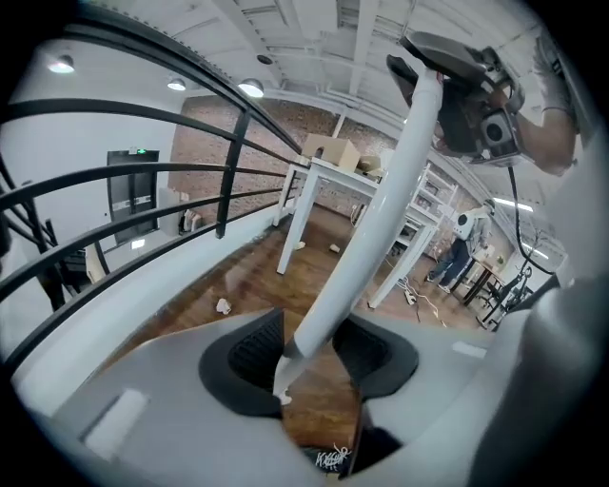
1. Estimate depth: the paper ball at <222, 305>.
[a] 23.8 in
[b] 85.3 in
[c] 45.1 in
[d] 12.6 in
a
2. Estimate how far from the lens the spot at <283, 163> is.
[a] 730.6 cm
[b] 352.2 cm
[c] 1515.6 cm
b
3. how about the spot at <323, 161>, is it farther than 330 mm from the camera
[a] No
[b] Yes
b
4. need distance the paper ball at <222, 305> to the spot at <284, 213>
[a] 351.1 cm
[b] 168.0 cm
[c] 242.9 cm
b
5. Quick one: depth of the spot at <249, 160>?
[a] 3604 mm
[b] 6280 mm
a
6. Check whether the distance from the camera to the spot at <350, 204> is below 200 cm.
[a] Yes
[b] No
b
